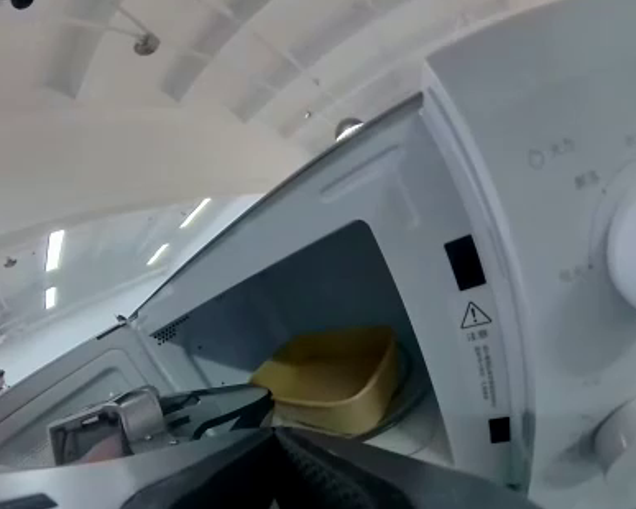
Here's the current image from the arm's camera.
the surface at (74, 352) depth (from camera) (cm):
17.1
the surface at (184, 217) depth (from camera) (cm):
511.3
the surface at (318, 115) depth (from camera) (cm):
531.8
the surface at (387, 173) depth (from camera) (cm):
10.4
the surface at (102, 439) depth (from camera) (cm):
10.1
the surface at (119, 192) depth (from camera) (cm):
202.9
